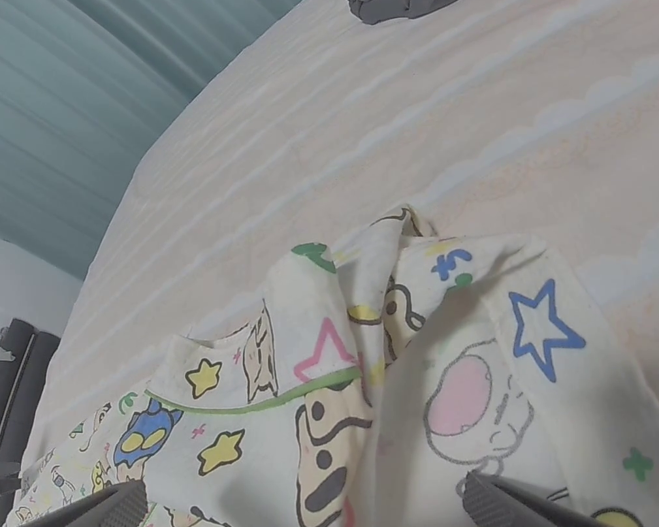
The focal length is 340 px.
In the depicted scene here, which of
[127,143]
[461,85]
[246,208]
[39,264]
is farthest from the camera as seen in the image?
[39,264]

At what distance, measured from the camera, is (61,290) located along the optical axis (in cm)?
184.4

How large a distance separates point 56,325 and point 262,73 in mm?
2088

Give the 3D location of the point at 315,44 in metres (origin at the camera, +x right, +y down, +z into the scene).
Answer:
(-0.014, -0.318, 0.456)

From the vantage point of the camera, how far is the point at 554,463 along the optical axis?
73 millimetres

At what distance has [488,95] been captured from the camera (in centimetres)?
17.4

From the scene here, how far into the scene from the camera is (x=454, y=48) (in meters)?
0.224

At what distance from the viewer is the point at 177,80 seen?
133.5 centimetres

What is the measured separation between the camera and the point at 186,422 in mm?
141

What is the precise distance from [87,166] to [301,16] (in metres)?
1.444

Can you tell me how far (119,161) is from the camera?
5.089 ft

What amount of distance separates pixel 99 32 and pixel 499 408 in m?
1.755

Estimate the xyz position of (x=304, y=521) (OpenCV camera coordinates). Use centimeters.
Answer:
(-0.6, 6.7, 7.3)

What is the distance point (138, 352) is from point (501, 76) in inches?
13.78

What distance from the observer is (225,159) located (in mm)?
402

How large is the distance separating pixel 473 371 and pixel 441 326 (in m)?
0.021

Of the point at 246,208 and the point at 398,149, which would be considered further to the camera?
the point at 246,208

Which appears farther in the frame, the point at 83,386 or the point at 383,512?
the point at 83,386

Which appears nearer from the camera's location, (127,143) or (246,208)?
(246,208)

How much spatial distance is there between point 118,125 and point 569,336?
72.91 inches

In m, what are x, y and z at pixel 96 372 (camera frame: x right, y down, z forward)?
(-0.276, 0.122, 0.330)

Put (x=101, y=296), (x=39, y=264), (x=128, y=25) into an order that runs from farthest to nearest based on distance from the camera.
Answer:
(x=39, y=264), (x=128, y=25), (x=101, y=296)

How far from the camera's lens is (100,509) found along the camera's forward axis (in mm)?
55
